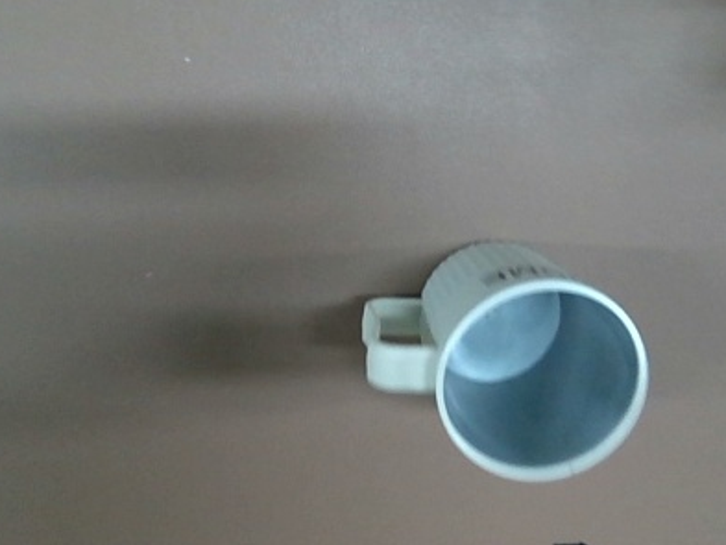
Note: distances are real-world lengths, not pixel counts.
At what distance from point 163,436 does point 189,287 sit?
0.08m

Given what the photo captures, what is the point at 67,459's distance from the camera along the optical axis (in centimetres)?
37.1

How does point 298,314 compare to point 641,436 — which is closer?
point 298,314

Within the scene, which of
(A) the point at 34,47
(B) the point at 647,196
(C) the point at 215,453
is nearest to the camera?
(A) the point at 34,47

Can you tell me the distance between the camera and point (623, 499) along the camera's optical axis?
39.0 cm

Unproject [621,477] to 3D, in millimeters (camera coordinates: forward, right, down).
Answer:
(386, 143, 114)

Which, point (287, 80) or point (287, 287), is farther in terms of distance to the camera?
point (287, 287)

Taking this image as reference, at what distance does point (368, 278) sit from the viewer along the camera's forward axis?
1.161ft

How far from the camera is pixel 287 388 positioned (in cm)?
36.6

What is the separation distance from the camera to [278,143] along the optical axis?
0.34 meters

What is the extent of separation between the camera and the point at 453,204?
0.35 meters

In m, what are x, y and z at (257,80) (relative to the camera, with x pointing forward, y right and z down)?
(0.329, -0.047, -0.087)

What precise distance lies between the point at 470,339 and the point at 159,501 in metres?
0.18

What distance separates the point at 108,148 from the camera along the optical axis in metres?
0.33

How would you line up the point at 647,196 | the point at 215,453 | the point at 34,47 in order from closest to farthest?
the point at 34,47, the point at 647,196, the point at 215,453

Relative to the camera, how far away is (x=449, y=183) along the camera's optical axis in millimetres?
343

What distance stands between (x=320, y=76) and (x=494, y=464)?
0.612 feet

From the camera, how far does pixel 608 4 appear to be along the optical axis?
32.5cm

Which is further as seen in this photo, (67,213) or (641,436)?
(641,436)

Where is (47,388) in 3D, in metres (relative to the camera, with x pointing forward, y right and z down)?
(0.362, -0.158, 0.059)

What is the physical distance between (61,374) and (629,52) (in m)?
0.32

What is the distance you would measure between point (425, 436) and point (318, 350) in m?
0.07

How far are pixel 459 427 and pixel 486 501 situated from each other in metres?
0.12
